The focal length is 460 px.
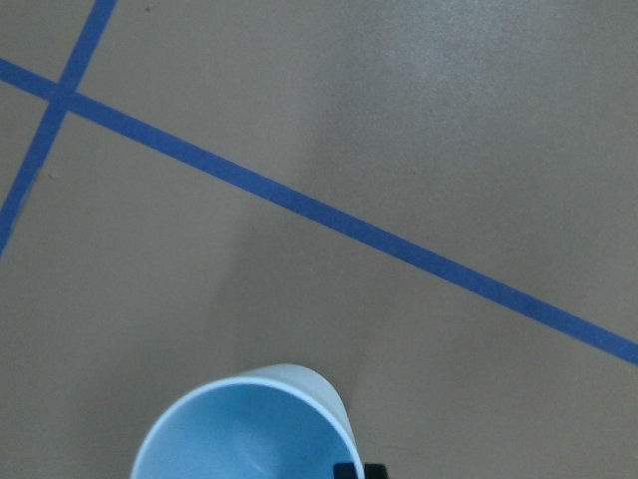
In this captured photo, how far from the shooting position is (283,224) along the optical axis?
0.225 m

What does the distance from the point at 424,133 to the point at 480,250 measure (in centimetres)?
6.4

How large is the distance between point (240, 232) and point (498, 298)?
0.131m

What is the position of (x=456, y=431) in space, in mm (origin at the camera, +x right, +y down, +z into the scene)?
(68, 96, 227)

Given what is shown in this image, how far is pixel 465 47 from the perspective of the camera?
0.225 meters

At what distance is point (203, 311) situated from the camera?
0.740ft

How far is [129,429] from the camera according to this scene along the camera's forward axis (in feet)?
0.742

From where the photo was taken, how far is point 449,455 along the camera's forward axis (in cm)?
22.7

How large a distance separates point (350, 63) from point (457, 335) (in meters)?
0.143

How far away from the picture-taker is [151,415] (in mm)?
226

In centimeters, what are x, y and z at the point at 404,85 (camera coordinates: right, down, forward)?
(4.2, -7.5, 22.5)

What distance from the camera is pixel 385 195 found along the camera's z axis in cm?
22.6

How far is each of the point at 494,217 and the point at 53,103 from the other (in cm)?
22.4

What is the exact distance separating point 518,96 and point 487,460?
7.10 inches

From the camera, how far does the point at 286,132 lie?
0.738 feet

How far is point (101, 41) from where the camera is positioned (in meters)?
0.225

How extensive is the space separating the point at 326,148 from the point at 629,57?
0.510 feet

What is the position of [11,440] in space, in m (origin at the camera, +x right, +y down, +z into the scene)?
(-0.152, 0.100, 0.226)
